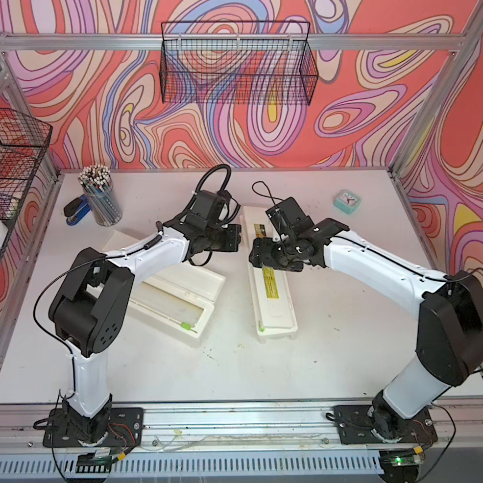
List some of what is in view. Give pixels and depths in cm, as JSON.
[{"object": "aluminium front rail", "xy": [243, 445], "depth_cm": 73.6}, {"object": "cup of pencils", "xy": [96, 180], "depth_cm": 95.3}]
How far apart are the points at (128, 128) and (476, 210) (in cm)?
98.6
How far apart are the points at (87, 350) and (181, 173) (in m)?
0.83
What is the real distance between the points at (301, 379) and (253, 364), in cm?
11.2
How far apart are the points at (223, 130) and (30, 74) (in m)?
0.57
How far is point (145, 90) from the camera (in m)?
1.04
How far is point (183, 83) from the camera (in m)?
1.03
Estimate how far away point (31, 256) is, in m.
1.05
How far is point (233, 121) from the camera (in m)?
1.12
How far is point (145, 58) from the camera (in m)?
0.97
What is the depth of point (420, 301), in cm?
47.4
